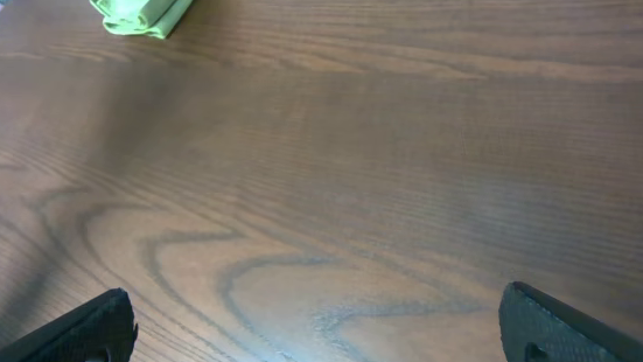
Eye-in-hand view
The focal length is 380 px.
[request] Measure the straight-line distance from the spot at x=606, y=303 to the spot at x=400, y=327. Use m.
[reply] about 0.121 m
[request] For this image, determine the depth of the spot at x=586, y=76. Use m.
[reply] about 0.286 m
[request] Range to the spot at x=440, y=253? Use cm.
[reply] about 27.0 cm
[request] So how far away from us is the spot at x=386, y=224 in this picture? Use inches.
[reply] about 11.5 in
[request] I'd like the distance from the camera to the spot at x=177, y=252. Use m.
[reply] about 0.345 m
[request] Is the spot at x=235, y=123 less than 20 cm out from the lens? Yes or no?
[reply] no
